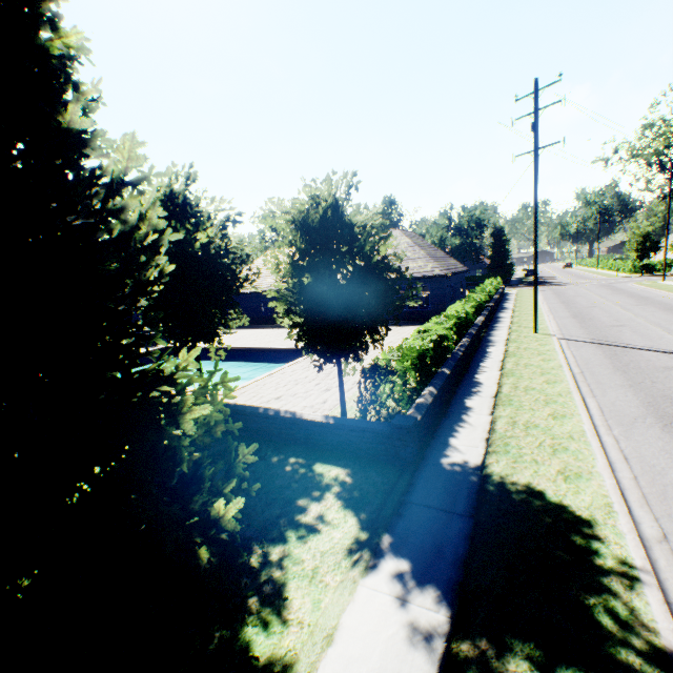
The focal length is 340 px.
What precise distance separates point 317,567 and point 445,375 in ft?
22.3

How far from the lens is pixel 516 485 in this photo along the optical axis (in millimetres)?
6023

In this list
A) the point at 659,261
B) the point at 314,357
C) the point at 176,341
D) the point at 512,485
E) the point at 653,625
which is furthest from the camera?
the point at 659,261

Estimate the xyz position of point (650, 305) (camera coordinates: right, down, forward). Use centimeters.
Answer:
(2134, -211, 2288)

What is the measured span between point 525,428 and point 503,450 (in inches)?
50.1

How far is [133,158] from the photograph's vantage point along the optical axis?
13.3 feet

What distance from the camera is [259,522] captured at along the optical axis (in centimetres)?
591

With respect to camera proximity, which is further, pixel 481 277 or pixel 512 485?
pixel 481 277

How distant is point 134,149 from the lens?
13.1 feet

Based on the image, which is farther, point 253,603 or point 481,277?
point 481,277

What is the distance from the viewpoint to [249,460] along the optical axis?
4.52 meters

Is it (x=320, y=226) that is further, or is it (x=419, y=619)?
(x=320, y=226)

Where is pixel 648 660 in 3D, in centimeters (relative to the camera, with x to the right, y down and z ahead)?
(305, 317, 329)

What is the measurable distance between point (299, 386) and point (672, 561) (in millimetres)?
10642

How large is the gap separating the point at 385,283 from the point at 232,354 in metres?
17.9

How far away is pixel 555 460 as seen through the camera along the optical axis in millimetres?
6641

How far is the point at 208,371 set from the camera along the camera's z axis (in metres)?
4.66

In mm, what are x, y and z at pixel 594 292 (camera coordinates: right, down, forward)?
(25029, -4231, 32625)

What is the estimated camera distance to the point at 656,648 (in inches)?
133

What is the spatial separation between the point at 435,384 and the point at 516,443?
2.59m

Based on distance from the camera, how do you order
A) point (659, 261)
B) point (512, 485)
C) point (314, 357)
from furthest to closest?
1. point (659, 261)
2. point (314, 357)
3. point (512, 485)

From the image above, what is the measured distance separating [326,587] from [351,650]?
3.05 ft

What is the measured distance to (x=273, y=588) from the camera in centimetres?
460
